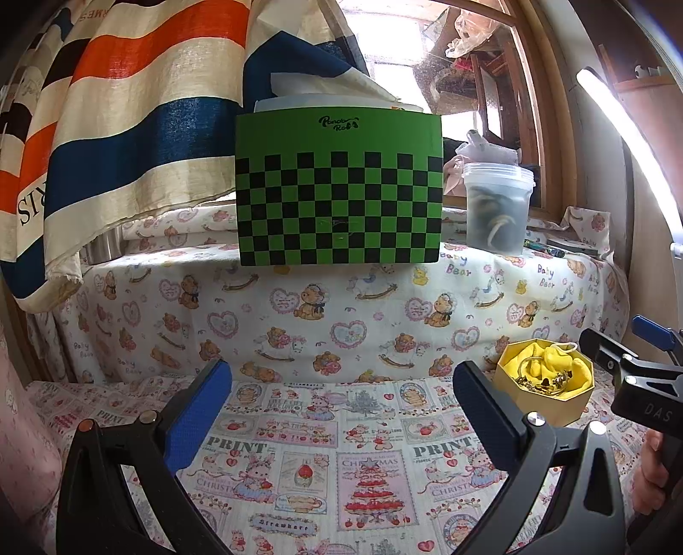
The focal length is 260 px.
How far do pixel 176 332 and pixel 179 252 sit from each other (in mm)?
100

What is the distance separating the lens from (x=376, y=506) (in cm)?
13.1

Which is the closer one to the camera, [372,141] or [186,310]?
[372,141]

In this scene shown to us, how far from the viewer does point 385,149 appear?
18.5cm

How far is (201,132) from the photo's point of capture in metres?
0.193

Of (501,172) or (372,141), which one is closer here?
(372,141)

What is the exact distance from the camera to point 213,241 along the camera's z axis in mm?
329

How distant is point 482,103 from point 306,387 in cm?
115.1

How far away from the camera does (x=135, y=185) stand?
197 millimetres

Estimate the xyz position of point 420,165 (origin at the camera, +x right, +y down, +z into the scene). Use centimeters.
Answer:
(6.5, -9.6, 19.0)

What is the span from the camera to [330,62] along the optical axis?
15.7cm

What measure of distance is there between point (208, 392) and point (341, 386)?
0.669ft

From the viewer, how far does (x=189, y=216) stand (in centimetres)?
33.0

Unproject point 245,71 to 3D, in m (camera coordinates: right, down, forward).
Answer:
(-0.083, -0.187, 0.163)

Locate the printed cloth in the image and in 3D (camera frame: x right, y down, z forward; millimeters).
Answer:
(324, 448), at (-13, 134, 186)

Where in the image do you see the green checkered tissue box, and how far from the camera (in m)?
(339, 188), 0.195 m

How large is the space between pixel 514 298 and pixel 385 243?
17.8 centimetres

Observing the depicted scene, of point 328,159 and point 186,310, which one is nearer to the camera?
point 328,159

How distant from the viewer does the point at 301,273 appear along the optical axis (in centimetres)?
23.9
